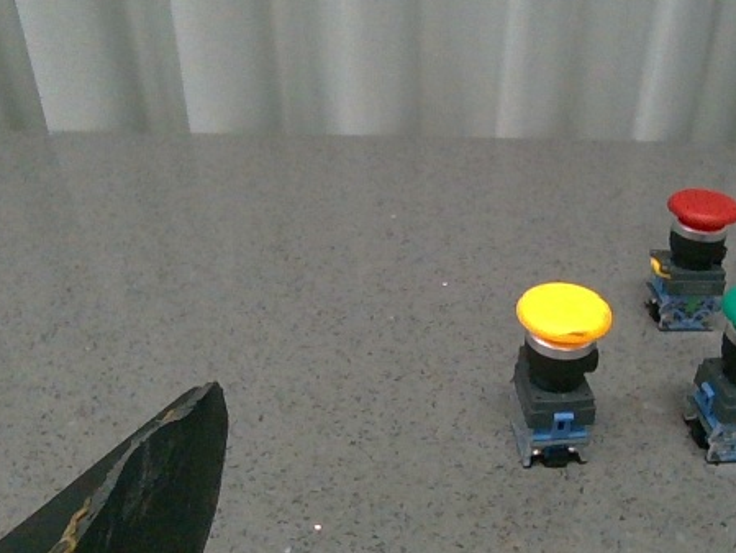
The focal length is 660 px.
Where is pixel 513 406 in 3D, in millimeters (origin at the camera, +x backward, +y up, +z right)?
(-292, -58, 66)

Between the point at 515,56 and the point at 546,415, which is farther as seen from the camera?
the point at 515,56

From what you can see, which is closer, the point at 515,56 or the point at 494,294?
the point at 494,294

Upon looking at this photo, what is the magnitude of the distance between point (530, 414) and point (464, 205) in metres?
0.274

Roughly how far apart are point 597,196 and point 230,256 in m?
0.297

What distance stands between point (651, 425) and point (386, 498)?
130mm

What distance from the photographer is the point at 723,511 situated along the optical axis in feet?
0.833

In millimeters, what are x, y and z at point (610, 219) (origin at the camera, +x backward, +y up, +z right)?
(-489, 44, 187)

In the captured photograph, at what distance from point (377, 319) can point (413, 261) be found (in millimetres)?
71

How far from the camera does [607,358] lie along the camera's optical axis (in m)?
0.342

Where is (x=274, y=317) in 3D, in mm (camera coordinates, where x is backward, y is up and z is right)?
(-388, -24, -53)

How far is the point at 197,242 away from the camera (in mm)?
475

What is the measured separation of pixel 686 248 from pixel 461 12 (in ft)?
1.178

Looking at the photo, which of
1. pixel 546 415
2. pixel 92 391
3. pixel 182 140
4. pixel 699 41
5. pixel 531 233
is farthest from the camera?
pixel 182 140

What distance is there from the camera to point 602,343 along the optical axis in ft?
1.160

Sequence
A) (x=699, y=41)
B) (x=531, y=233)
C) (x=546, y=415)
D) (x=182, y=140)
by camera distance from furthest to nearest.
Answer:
(x=182, y=140)
(x=699, y=41)
(x=531, y=233)
(x=546, y=415)

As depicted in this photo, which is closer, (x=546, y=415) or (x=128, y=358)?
(x=546, y=415)

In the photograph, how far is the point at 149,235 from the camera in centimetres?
48.5

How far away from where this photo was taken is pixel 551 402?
259 mm

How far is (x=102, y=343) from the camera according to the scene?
0.372m

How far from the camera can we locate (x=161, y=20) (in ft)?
2.098

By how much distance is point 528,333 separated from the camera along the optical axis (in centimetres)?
25.8
